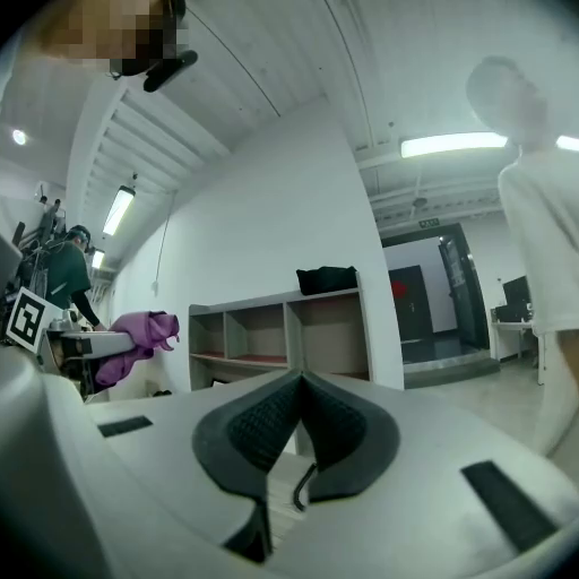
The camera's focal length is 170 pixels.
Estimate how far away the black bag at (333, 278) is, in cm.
60.1
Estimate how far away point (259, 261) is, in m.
0.850
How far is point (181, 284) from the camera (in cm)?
117.7
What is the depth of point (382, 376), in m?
0.513
